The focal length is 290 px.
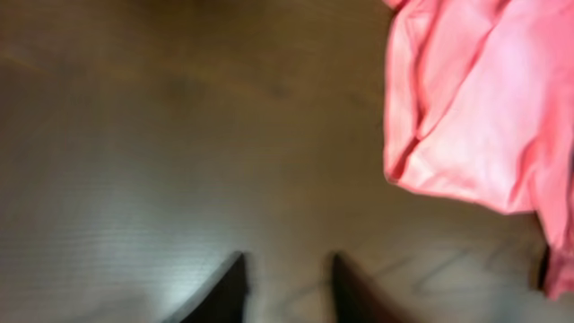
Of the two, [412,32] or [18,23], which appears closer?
[18,23]

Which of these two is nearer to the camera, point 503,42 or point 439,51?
point 439,51

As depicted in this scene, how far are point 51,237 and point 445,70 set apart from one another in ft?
1.37

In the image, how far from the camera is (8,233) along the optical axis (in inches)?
8.18

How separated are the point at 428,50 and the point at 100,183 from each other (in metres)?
0.35

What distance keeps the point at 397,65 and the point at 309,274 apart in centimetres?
24.6

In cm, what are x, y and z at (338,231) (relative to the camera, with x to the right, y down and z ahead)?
(5.4, 7.6, 31.9)

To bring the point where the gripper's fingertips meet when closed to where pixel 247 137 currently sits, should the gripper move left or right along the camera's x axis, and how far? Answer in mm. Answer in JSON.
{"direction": "left", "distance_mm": 37}

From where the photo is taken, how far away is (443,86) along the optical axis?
0.34 m

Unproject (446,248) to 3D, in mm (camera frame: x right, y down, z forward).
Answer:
(212, 116, 390)

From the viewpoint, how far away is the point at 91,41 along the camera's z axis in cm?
21.0

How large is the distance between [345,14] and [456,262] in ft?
1.17

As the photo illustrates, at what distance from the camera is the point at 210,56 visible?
0.24 meters

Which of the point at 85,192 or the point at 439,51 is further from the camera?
the point at 439,51

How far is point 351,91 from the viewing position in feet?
0.98

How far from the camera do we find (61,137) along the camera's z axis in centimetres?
21.1

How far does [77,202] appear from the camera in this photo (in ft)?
0.73

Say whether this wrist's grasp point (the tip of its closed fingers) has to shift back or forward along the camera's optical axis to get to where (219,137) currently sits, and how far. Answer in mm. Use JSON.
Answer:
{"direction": "forward", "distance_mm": 160}

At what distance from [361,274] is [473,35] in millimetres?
317

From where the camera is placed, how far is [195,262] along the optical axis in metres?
0.26

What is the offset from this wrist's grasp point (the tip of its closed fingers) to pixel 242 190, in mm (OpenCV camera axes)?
(-42, -7, 175)

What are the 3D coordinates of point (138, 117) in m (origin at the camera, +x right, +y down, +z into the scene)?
(-0.119, -0.036, 0.229)

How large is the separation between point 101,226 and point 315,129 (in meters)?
0.20

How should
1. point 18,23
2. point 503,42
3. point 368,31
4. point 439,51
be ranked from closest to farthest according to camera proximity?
point 18,23 → point 368,31 → point 439,51 → point 503,42

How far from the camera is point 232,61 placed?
0.25 m

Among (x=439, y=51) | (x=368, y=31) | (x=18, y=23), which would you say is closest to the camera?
(x=18, y=23)

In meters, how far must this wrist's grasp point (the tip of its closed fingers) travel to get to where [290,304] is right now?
0.24
